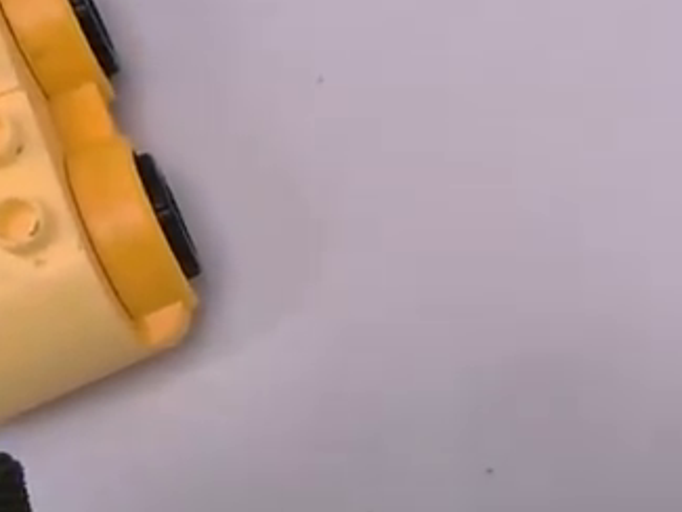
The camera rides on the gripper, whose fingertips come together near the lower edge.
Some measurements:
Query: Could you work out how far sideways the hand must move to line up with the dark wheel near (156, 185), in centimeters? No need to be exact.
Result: 5 cm to the left
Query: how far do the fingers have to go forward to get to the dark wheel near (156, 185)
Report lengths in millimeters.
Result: roughly 66 mm
